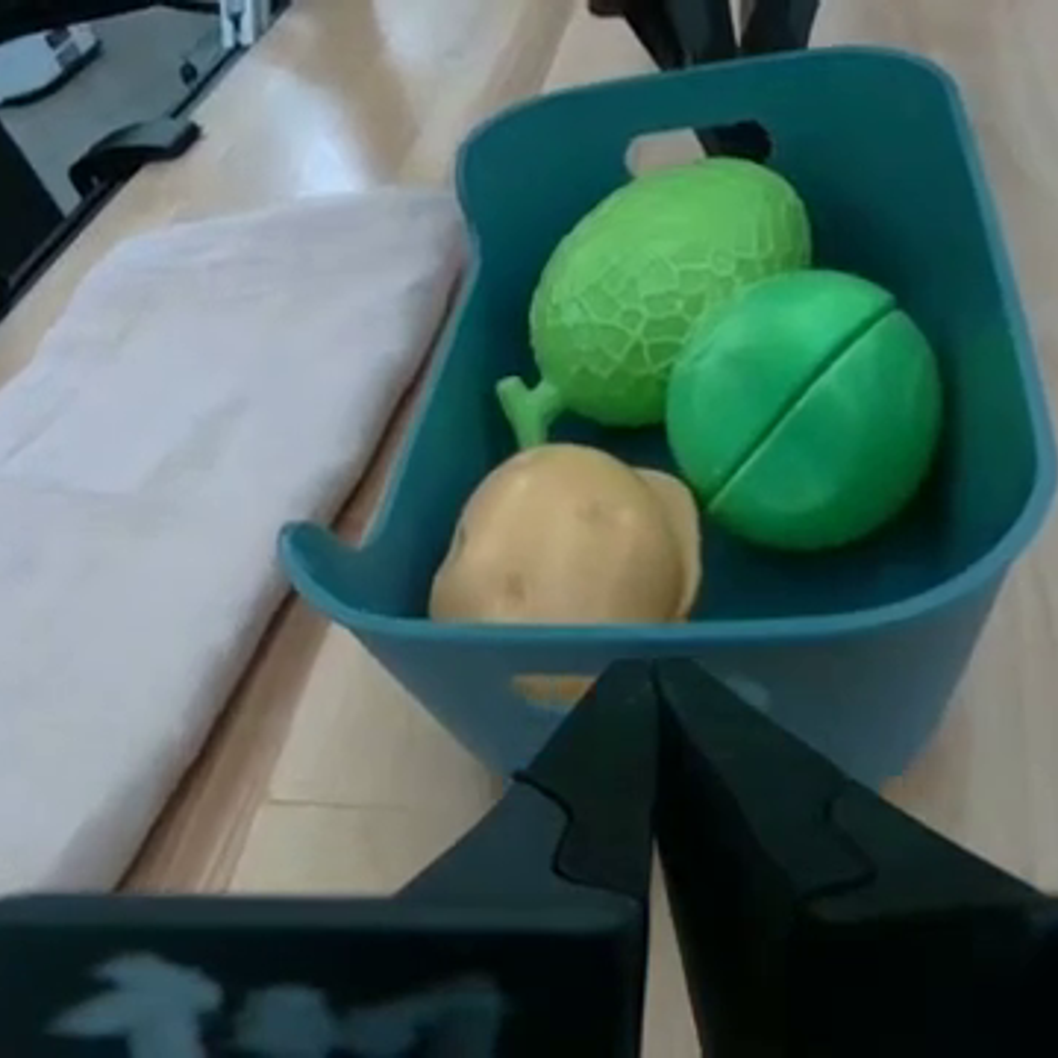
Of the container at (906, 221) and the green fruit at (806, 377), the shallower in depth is the green fruit.
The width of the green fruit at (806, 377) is 4.8 centimetres.
